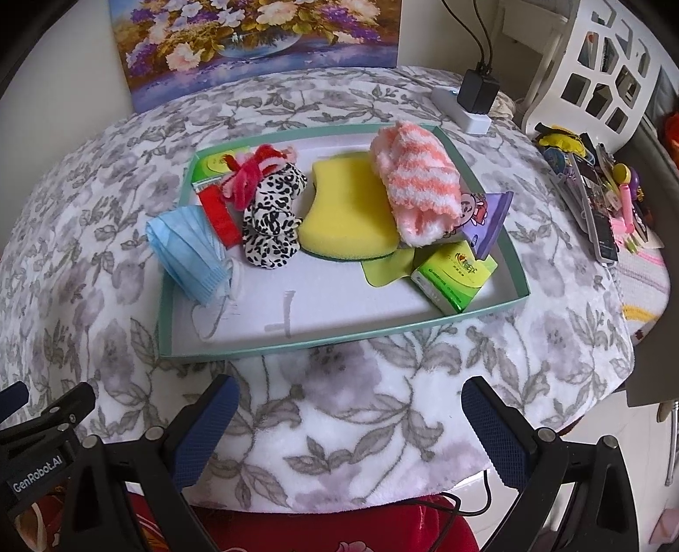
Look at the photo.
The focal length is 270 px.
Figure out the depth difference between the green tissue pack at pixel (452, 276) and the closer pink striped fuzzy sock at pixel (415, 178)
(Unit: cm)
2.6cm
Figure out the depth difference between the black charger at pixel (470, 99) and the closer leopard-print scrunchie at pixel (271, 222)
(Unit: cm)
10.7cm
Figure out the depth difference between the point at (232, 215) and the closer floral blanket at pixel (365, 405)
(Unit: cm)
5.0cm
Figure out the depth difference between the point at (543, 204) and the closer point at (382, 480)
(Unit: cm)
12.9cm
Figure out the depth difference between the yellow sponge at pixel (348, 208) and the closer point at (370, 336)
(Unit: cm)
3.5cm
